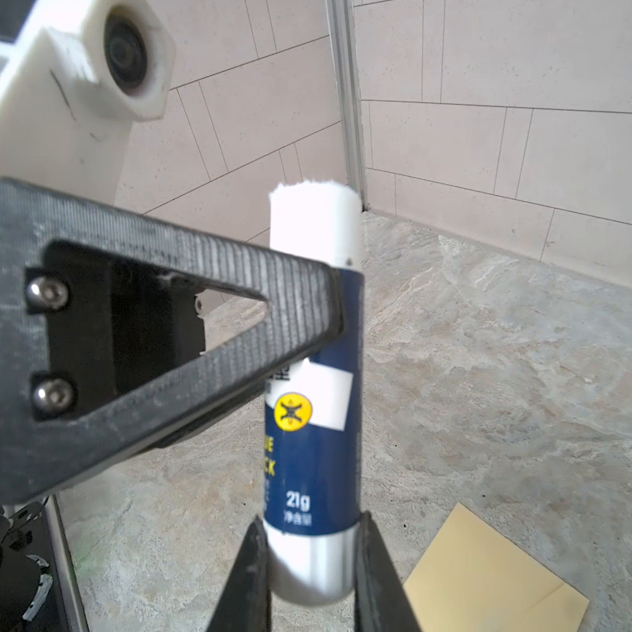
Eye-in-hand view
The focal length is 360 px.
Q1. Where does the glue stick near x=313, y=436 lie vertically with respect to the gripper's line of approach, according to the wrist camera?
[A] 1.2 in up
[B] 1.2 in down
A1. [A] 1.2 in up

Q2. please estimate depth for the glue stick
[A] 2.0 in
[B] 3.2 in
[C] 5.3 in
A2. [B] 3.2 in

